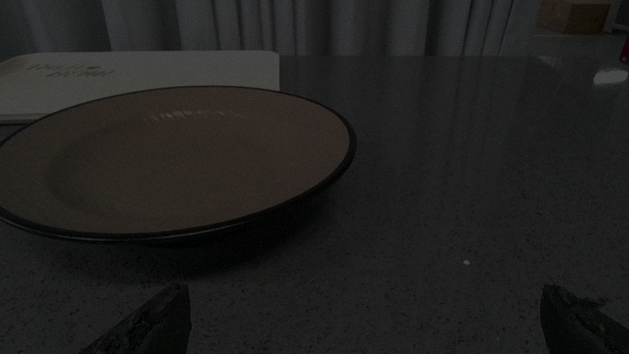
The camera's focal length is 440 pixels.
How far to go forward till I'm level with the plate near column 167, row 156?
0.217 m
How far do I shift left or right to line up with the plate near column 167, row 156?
0.122 m to the left
